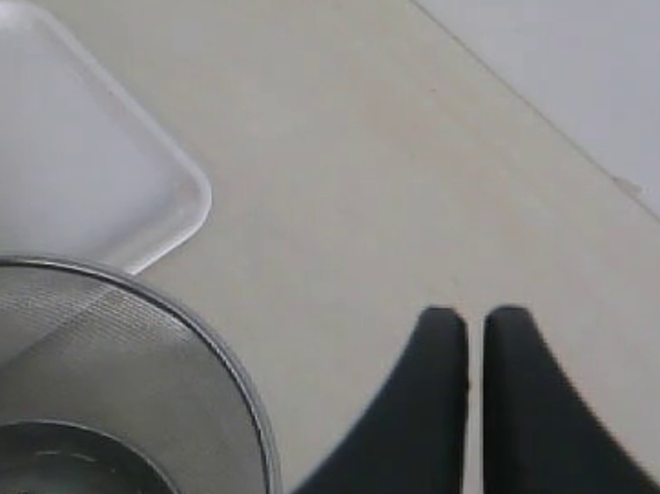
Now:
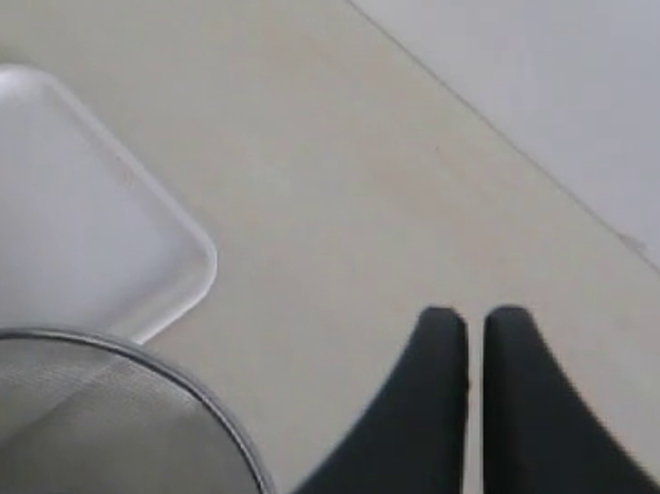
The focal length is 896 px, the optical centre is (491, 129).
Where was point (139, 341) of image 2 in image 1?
[131, 272]
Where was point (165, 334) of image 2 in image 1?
[157, 266]
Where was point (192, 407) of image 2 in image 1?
[184, 336]
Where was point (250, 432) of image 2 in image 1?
[242, 364]
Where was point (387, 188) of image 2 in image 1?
[381, 128]
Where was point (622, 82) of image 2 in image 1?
[620, 25]
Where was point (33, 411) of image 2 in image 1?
[25, 337]
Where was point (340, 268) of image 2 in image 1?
[333, 206]
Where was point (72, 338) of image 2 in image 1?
[63, 265]
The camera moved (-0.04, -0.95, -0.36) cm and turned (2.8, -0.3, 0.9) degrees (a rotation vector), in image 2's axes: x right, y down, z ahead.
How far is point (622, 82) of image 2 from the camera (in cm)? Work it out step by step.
Same point in image 1: (620, 25)
Lens distortion: small
With the camera's turn undone = (620, 25) rotated by (-2.8, 0.3, -0.9) degrees = (623, 67)
Shift in y = 67 - 82 = -15 px
Pixels from centre = 67 - 129 = -62 px
Depth = (focal length · move down - pixels from centre · move ahead) / shift = (896 · (-0.95) - (-62) · (-0.36)) / (-15) = (-851.2 - 22.32) / (-15) = -873.52 / (-15) = 58.2 cm
